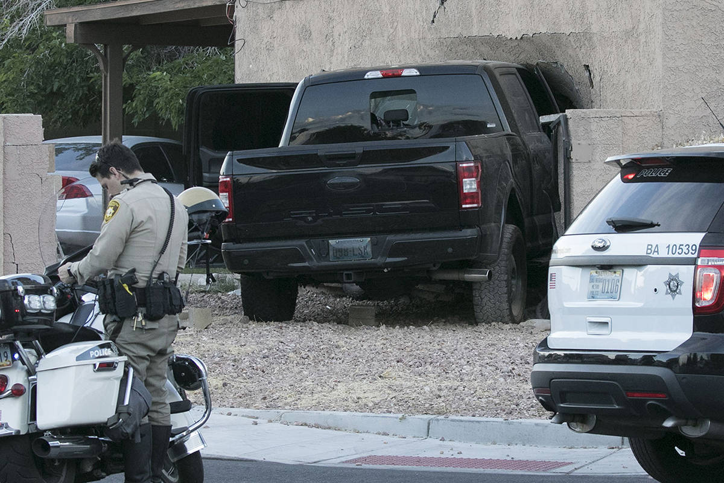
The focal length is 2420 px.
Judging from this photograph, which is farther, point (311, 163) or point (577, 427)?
point (311, 163)

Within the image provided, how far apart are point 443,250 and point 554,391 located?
8852 millimetres

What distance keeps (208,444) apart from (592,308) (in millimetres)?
4996

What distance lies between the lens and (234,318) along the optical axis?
922 inches

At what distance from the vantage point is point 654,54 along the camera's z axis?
80.4 feet

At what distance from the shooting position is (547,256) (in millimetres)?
24297

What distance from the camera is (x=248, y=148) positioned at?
27375 mm

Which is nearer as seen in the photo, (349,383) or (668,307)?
(668,307)

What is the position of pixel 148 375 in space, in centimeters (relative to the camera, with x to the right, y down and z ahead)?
(-102, 64, 1158)

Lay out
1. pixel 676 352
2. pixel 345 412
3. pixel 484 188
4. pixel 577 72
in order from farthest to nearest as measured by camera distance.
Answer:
pixel 577 72, pixel 484 188, pixel 345 412, pixel 676 352

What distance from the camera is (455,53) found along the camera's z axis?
29.1 meters

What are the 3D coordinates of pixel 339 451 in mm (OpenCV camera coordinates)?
(-138, 1310, 15133)

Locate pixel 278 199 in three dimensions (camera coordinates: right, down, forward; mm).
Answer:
(-707, -355, 20484)

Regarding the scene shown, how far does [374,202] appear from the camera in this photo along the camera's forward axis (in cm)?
2014

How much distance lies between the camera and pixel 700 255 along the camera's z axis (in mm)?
10367

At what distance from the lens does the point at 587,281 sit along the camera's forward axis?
11227mm

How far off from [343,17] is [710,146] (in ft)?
64.1

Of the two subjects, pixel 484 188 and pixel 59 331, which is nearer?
pixel 59 331

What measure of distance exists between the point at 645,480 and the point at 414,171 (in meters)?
7.09

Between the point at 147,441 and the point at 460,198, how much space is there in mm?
8887

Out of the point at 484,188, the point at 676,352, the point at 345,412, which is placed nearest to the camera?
the point at 676,352

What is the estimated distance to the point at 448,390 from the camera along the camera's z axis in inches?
680

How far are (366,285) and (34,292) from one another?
11055 mm
